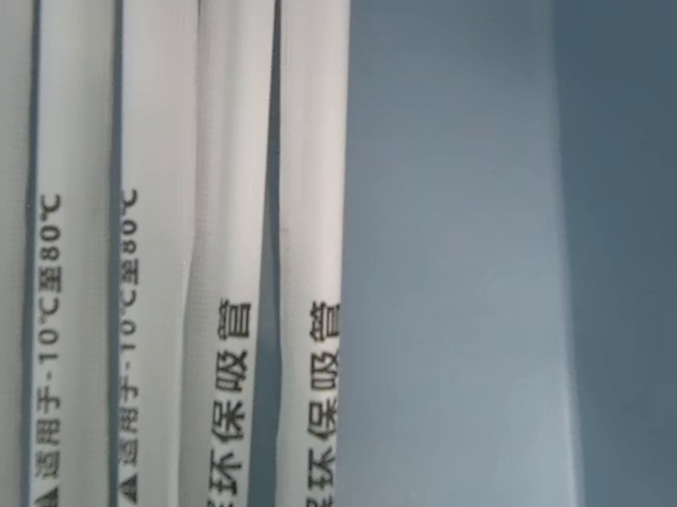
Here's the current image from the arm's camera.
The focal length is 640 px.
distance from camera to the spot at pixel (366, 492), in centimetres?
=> 12.0 cm.
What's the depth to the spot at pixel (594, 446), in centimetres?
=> 12.7 cm.
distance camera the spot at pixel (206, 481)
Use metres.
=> 0.106 m.
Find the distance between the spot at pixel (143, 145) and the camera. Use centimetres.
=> 9.9 cm.
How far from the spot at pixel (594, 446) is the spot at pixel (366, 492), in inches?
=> 1.7 in.
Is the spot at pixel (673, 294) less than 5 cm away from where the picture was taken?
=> No.
